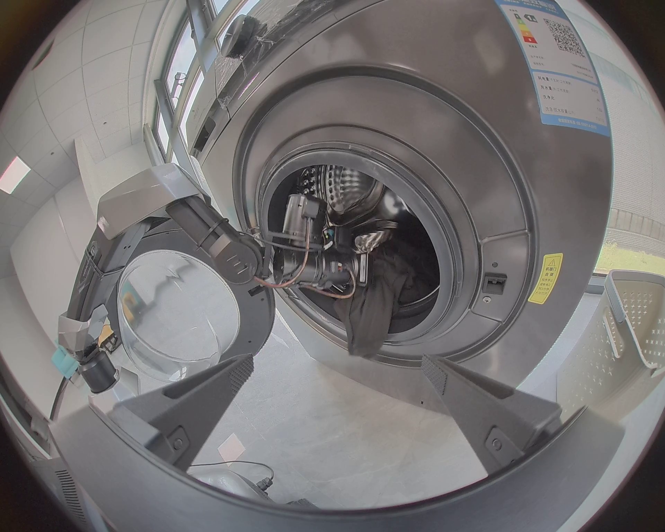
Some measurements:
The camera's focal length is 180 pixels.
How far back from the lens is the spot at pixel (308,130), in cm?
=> From where the picture was taken, the spot at pixel (308,130) is about 15.5 centimeters away.
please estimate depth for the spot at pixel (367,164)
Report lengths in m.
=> Along the camera's viewing axis, the spot at pixel (367,164) is 0.144 meters out.
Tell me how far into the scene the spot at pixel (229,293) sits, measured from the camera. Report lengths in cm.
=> In this image, the depth of the spot at pixel (229,293) is roughly 34.3 centimeters.
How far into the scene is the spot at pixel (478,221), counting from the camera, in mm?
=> In camera coordinates, the spot at pixel (478,221) has a depth of 120 millimeters.
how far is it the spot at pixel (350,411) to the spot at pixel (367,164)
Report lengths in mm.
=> distance from the spot at pixel (350,411) to the spot at pixel (367,164) is roughly 607 millimeters
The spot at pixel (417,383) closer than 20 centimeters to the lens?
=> no
